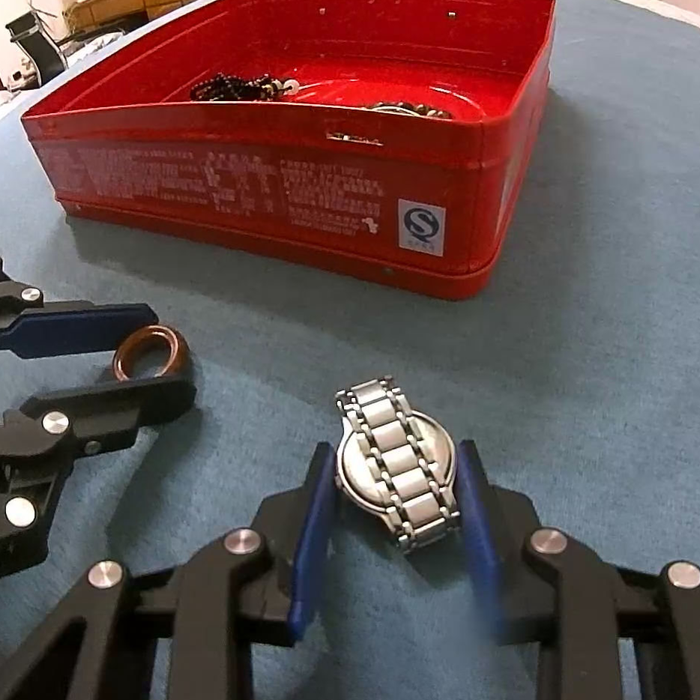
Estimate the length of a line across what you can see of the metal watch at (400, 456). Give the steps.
True span ~ 3.0 cm
Edges: (355, 502), (436, 420)
Span in pixels = sqrt((436 - 355)**2 + (502 - 420)**2) = 115 px
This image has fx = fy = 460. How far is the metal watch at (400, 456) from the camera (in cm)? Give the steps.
Distance = focal length * true span / span in pixels = 460 * 3.0 / 115 = 12.0 cm
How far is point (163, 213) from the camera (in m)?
0.17
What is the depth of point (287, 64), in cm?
30.5
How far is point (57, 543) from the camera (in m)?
0.10
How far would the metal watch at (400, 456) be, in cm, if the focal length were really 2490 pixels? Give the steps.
Distance = focal length * true span / span in pixels = 2490 * 3.0 / 115 = 65.0 cm
